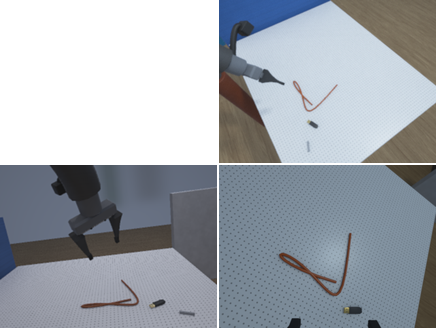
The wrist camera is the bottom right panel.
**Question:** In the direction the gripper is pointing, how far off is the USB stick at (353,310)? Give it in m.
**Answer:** 0.179 m.

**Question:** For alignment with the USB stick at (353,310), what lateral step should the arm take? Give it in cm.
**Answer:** 5.4 cm right.

